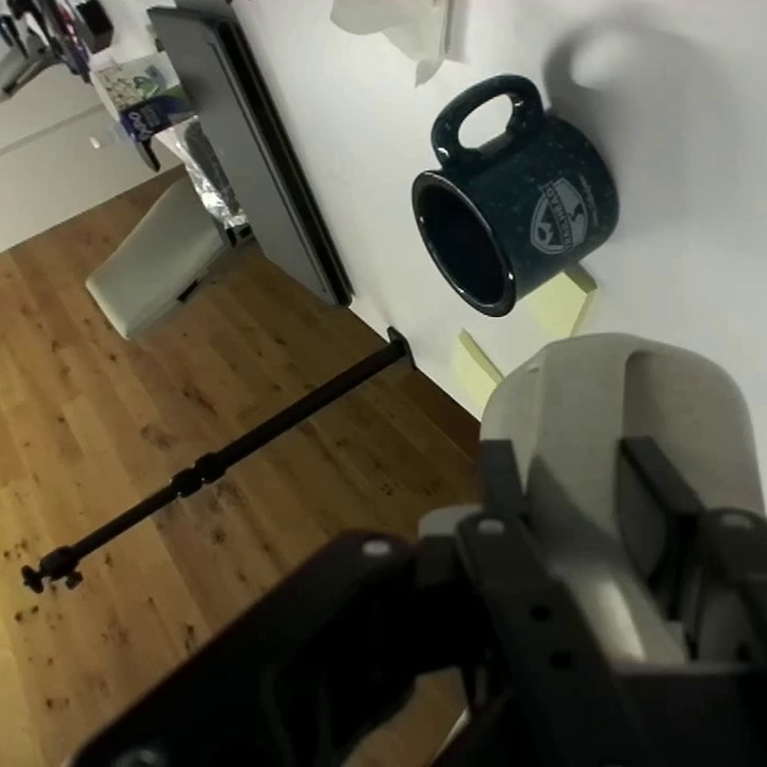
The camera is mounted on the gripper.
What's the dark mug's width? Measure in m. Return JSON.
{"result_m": 0.126}
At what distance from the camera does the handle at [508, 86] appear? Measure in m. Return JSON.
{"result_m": 0.474}
